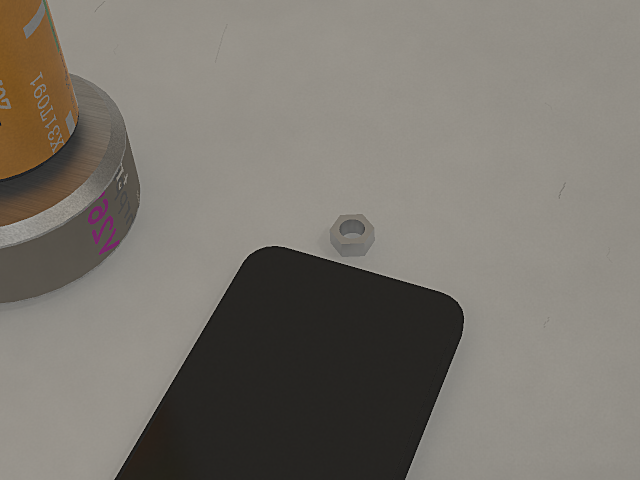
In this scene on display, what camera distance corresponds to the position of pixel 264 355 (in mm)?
306

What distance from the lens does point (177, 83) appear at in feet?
1.319

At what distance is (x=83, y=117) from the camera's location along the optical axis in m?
0.339

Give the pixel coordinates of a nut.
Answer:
(348, 227)

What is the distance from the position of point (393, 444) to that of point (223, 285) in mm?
83

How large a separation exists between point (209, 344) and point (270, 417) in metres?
0.032

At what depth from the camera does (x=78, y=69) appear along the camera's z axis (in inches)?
16.16

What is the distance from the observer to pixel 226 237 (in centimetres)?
34.8

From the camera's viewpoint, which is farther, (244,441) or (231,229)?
(231,229)

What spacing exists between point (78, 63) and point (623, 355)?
0.239 metres

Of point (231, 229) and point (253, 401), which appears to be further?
point (231, 229)

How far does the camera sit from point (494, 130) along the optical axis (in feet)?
1.233

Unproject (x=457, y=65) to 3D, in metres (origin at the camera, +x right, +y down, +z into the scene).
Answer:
(0.053, -0.068, 0.401)

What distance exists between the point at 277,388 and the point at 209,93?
14.4 cm

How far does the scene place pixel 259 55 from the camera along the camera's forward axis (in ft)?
1.348

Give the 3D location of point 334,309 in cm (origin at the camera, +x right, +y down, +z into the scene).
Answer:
(0.4, 2.1, 31.5)

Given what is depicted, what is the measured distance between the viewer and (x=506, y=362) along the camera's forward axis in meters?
0.310

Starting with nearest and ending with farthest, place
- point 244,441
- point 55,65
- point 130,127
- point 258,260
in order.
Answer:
point 244,441
point 55,65
point 258,260
point 130,127
